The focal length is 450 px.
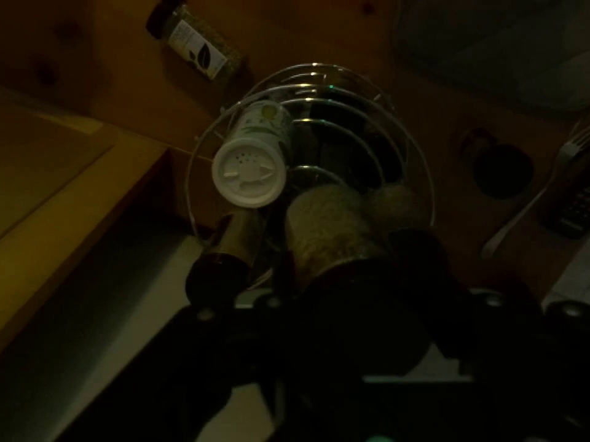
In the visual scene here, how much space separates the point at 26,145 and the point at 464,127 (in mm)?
421

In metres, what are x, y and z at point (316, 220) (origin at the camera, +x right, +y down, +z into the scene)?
(0.008, 0.000, 0.182)

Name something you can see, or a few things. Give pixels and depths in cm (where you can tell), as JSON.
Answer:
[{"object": "jar", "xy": [203, 52], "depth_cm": 40.8}, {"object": "white bottle", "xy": [249, 172]}, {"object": "spice bottle", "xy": [332, 223], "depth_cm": 17.6}, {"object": "fork", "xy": [529, 202], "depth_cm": 48.8}]

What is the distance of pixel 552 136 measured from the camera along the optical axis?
0.463 meters

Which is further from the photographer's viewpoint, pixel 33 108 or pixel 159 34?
pixel 33 108

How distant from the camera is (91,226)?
0.344 m

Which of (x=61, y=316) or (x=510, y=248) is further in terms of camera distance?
(x=510, y=248)

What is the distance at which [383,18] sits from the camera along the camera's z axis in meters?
0.425

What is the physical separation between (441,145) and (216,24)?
257 mm

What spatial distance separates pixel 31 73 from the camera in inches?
18.58

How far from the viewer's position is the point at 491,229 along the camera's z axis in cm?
51.5

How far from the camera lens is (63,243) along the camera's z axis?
0.317 meters

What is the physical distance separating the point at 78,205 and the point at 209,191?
18.0cm

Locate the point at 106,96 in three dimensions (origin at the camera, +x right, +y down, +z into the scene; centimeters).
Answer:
(-20.4, -13.5, 47.7)

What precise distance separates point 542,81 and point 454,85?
0.252 ft

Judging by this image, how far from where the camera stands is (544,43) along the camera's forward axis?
16.41 inches

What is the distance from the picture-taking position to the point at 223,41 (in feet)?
1.376

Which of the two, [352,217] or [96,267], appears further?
[96,267]
